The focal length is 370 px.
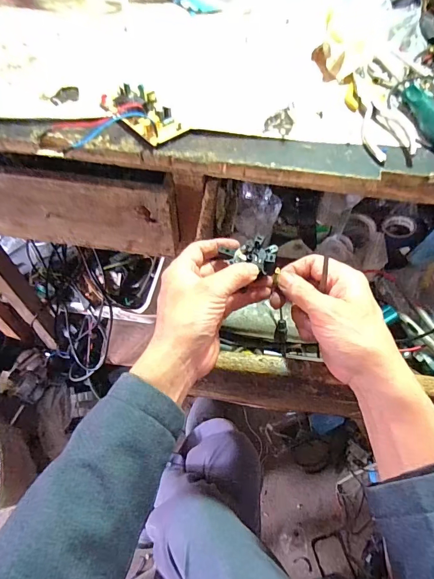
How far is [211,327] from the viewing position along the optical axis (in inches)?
12.33

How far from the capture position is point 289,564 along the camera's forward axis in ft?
2.816

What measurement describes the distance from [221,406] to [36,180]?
0.764 meters

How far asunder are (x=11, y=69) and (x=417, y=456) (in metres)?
0.601

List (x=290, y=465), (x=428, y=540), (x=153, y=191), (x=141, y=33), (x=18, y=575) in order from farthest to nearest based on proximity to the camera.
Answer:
(x=290, y=465), (x=141, y=33), (x=153, y=191), (x=428, y=540), (x=18, y=575)

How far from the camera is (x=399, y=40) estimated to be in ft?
1.526

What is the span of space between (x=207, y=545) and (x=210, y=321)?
254 millimetres

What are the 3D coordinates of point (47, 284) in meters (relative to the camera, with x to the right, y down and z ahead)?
(-0.427, -0.012, 0.932)

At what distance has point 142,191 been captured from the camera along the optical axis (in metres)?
0.463

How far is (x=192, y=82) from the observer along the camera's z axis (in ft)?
1.468

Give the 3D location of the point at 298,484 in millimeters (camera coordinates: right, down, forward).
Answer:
(210, 507, 956)

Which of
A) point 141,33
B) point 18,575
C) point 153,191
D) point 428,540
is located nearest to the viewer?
point 18,575

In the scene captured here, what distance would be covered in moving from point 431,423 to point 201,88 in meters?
0.419

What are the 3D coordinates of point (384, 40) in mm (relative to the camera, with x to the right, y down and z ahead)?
(211, -315, 467)

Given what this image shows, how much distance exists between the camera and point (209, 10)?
551mm

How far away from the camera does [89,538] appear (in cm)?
24.7

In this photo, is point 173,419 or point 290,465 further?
point 290,465

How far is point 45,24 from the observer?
1.745ft

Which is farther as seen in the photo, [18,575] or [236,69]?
[236,69]

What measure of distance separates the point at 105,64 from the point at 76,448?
0.448m

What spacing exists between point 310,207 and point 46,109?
0.359m

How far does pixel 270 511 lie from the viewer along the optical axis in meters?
0.923

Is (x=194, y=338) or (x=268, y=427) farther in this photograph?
(x=268, y=427)
